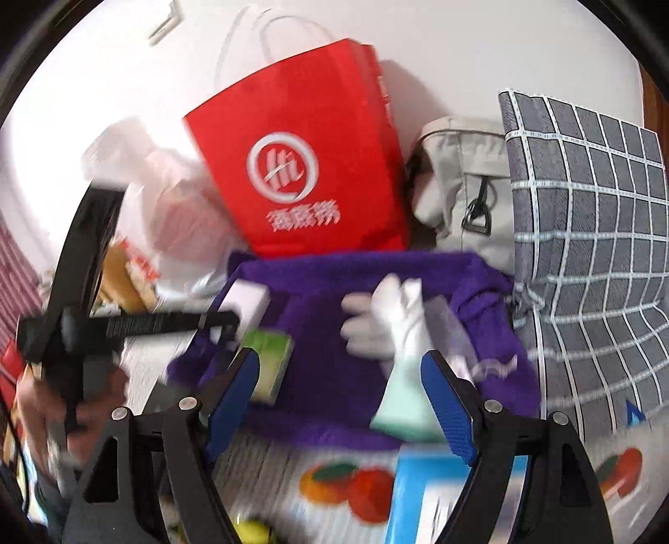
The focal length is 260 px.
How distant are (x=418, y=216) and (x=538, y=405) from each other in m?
0.235

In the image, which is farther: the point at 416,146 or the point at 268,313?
the point at 268,313

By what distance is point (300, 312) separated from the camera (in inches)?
12.31

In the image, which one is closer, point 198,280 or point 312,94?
point 312,94

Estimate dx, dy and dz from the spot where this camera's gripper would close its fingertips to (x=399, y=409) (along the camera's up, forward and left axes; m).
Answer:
(-0.056, 0.042, -0.043)

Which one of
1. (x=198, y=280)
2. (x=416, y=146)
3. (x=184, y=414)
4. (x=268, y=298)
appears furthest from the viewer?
(x=198, y=280)

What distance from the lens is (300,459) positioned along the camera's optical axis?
0.611ft

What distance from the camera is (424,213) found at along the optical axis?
0.281 m

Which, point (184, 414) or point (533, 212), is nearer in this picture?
point (184, 414)

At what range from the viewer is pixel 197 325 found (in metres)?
0.156

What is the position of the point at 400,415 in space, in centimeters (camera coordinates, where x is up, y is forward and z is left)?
(-9.6, 16.8, -4.5)

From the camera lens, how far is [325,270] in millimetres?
328

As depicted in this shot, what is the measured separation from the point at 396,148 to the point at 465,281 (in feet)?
0.596

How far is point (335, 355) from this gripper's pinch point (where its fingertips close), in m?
0.129

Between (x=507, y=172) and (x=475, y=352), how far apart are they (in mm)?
172

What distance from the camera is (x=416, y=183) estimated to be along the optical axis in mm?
290

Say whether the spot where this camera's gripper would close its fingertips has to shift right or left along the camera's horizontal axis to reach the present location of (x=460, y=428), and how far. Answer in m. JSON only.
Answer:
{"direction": "right", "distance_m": 0.039}

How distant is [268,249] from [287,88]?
229 millimetres

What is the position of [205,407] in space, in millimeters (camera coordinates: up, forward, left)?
(-39, 67, 43)

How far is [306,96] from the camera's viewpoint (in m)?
0.201

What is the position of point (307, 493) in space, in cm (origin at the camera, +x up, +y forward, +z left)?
(-17.5, 16.1, 2.7)

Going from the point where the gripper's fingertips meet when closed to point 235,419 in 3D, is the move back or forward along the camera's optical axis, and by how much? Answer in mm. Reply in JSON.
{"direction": "back", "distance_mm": 50}

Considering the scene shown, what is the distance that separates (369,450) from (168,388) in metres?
0.199

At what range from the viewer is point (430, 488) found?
0.102 m

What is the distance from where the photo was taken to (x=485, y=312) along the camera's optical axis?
20.7cm

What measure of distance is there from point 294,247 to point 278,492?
0.294m

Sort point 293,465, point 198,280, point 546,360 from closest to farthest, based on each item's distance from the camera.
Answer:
point 546,360 → point 293,465 → point 198,280
